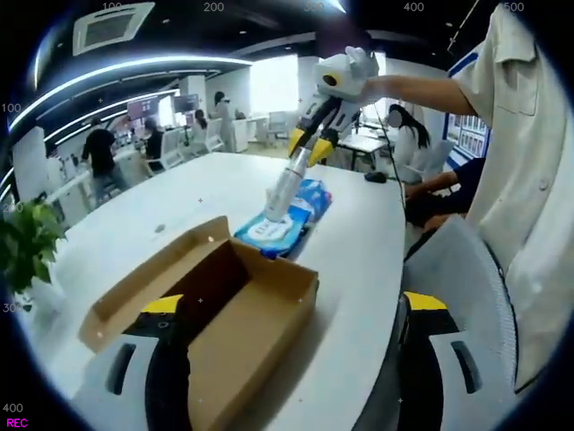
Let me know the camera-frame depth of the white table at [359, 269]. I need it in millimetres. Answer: 343 mm.
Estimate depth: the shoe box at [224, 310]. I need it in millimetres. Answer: 265 mm.
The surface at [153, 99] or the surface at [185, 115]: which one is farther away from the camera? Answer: The surface at [185, 115].
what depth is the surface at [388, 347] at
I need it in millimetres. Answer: 215 mm.
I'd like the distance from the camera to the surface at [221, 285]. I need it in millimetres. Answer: 280 mm.
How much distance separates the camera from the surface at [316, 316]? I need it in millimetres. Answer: 263 mm.
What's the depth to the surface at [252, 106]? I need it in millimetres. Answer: 4746 mm.
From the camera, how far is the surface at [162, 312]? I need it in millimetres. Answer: 72 mm.
